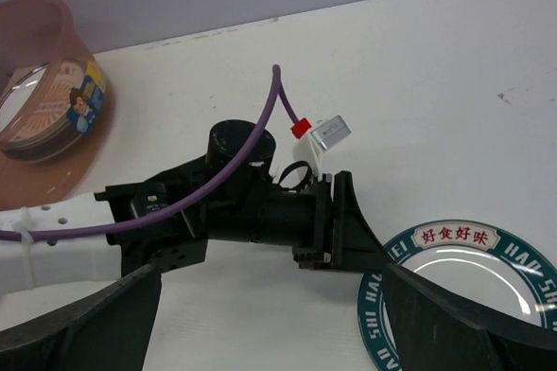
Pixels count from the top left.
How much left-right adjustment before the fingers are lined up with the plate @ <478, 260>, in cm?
Right 22.4 centimetres.
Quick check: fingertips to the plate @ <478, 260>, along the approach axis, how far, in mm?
145 millimetres.
